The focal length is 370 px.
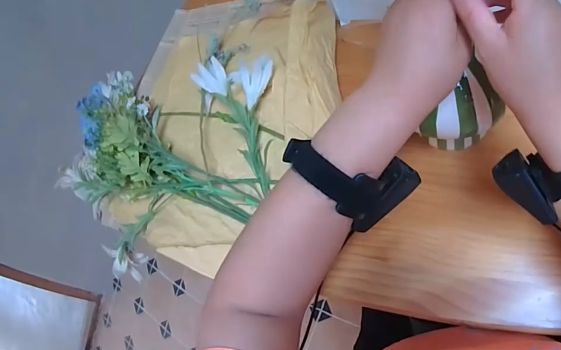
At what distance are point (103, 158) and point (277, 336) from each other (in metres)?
0.50

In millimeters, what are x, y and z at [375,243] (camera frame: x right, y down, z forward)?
(107, 80, 412)

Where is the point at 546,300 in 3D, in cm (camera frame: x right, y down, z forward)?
(27.3, 14.6, 30.3)

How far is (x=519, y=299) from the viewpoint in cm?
31.8

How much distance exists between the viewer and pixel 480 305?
1.101 ft

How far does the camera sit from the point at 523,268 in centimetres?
32.6

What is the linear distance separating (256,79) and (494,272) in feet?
1.33

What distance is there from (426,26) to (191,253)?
39.8cm

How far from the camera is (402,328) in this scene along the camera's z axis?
55.4cm

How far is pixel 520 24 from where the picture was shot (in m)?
0.17

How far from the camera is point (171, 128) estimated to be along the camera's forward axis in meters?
0.63

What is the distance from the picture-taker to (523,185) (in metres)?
0.23

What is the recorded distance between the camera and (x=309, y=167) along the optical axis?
0.27 meters

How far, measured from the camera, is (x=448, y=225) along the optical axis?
1.232 ft

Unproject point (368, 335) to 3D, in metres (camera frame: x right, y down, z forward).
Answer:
(0.140, 0.288, 0.600)
